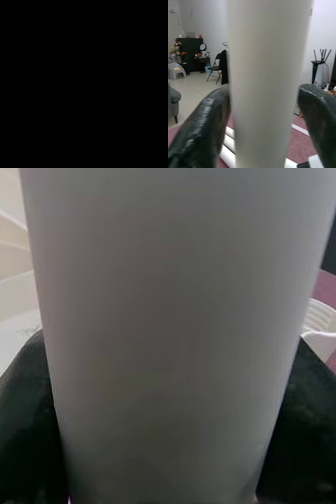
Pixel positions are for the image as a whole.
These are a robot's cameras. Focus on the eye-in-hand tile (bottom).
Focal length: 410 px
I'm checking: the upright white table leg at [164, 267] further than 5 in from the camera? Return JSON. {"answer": false}
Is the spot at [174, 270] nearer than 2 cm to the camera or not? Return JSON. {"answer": false}
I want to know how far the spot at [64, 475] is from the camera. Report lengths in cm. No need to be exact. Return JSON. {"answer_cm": 6}
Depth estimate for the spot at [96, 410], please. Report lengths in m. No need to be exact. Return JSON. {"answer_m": 0.06}
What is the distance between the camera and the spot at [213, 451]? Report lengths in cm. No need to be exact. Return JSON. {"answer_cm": 6}
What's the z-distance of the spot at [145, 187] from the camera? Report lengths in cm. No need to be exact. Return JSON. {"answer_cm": 5}
